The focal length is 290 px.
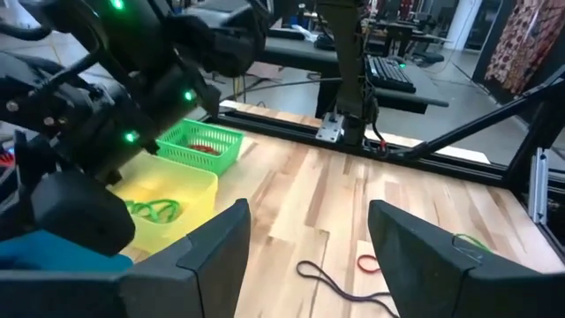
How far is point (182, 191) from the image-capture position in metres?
0.469

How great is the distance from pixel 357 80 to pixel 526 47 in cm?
459.8

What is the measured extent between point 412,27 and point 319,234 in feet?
11.228

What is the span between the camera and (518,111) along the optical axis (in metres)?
0.542

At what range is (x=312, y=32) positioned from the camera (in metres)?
1.238

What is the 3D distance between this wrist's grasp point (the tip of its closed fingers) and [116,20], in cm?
17.8

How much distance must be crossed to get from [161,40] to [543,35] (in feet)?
15.801

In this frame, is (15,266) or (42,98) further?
(15,266)

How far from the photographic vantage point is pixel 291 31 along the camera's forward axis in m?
1.205

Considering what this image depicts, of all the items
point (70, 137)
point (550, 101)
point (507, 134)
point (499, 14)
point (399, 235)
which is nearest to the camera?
point (399, 235)

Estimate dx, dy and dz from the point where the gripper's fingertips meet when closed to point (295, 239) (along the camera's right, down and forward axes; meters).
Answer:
(0.005, 0.097, 0.316)

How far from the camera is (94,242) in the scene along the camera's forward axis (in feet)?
0.604

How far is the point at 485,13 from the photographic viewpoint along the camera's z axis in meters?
4.626

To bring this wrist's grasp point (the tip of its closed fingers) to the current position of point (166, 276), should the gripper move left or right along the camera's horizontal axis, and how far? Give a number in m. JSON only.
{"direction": "left", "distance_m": 0.031}

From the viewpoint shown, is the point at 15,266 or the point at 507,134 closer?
the point at 15,266

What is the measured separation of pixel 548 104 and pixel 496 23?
17.049 feet

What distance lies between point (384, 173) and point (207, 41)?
498mm

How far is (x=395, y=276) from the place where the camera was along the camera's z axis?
3.38 inches

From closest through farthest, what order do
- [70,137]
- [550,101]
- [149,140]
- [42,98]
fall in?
[42,98]
[70,137]
[149,140]
[550,101]

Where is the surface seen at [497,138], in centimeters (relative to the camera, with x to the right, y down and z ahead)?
(218.7, -24.1, 291.6)

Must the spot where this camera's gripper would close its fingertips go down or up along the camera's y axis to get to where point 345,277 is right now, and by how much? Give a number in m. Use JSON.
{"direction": "down", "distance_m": 0.134}

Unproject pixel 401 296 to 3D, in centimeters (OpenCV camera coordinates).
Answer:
(3.4, 3.9, 8.3)

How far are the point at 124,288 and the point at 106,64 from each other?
8.29 inches

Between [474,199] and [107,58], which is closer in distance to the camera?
[107,58]

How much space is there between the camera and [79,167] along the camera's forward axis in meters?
0.217

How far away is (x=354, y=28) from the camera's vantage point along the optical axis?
1.480 feet

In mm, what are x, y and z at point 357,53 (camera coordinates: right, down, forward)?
(126, -188, 497)
